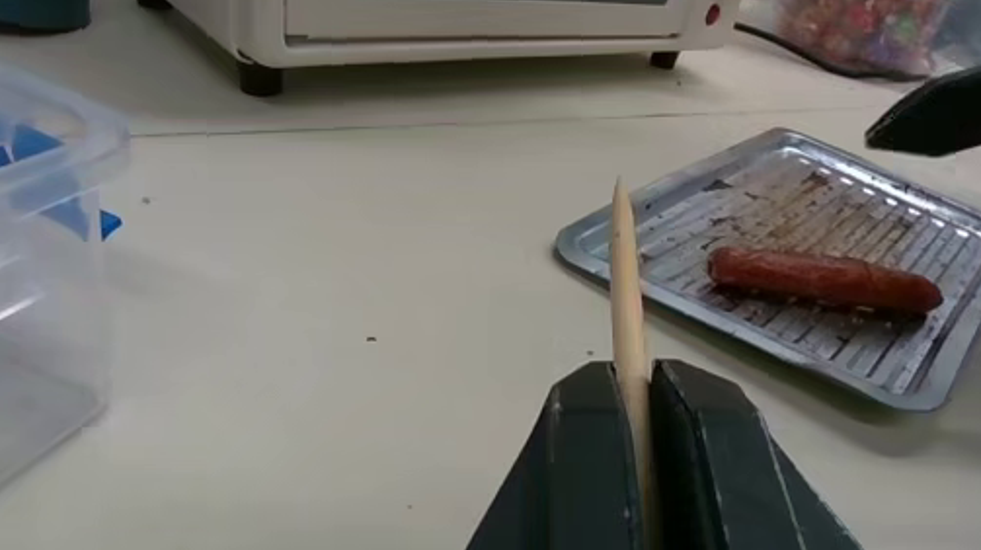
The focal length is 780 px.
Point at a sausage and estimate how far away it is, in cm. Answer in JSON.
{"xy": [851, 283], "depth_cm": 27.7}
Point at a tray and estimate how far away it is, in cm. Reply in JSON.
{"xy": [783, 190], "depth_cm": 37.9}
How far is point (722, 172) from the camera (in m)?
0.374
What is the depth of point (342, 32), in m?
0.338
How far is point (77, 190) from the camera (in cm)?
14.5
